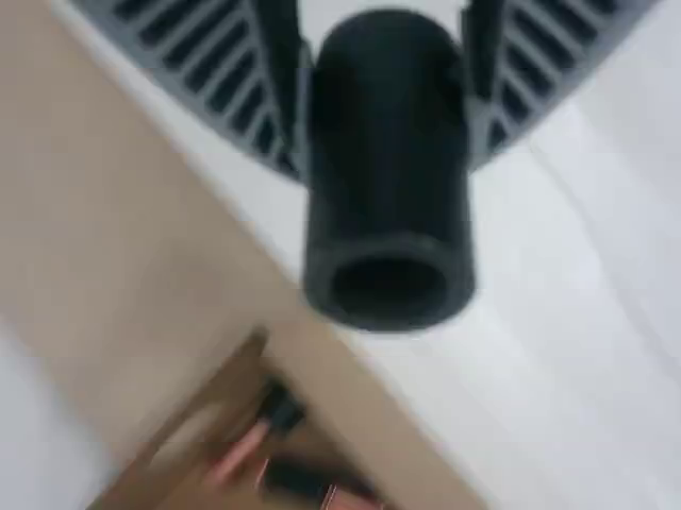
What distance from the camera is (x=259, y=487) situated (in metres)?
0.32

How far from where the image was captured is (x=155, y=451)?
1.004 ft

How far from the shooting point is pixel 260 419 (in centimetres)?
32.7

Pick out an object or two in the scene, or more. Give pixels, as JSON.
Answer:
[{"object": "black cylindrical sleeve", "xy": [387, 213]}]

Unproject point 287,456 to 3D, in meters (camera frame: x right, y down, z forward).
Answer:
(-0.031, 0.140, 0.326)

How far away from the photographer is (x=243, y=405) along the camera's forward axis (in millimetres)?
329

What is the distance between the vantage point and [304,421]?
334mm

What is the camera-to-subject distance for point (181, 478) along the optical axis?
0.31m

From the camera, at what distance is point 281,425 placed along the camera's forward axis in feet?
1.07

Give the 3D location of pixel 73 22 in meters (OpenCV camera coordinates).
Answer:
(-0.194, -0.168, 0.361)

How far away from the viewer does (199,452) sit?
315 millimetres
